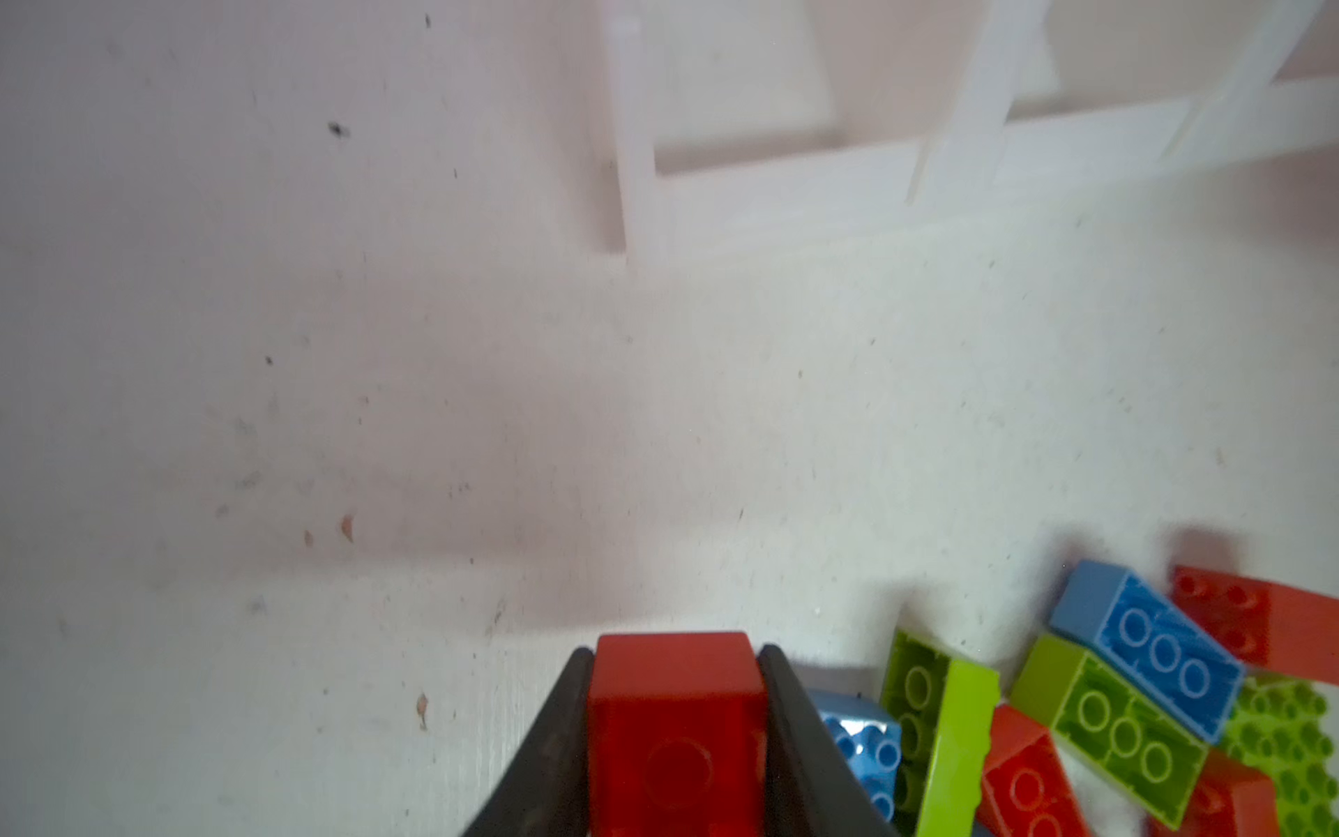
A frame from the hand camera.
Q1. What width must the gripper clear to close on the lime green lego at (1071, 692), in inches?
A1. 1.3 in.

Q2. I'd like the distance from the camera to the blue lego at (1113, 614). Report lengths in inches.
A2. 7.4 in.

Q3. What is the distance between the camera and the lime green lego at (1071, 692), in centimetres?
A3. 18.3 cm.

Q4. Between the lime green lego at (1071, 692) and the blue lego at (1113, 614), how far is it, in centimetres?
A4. 3.4 cm.

